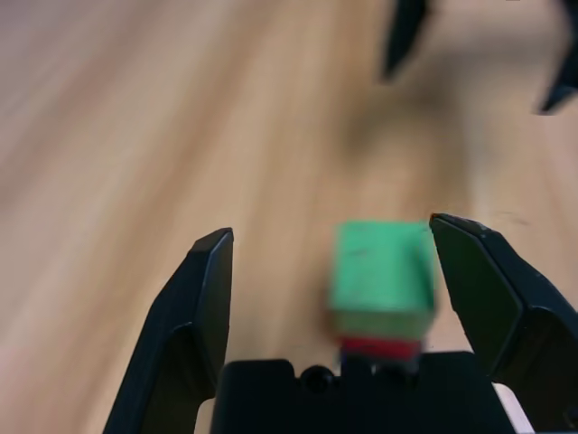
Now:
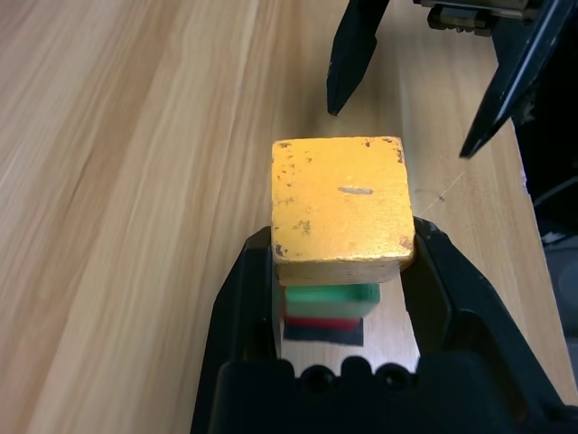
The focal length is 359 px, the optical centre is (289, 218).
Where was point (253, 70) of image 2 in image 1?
[323, 102]
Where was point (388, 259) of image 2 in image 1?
moved
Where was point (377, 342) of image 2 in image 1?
hidden
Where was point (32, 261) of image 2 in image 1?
[114, 268]
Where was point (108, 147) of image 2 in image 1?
[188, 171]
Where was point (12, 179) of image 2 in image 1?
[107, 197]
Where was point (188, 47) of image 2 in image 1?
[264, 86]
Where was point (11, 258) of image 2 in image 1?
[97, 264]
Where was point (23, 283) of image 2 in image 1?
[103, 286]
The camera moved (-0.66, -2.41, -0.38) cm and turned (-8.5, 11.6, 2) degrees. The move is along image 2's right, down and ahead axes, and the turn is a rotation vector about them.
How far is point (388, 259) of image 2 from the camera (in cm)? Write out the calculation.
Match in image 1: it moved, so can't triangulate
Depth by eye: about 9.7 cm
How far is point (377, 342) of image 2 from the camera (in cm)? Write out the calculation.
Match in image 1: hidden, so can't triangulate
Depth by eye: about 21.9 cm
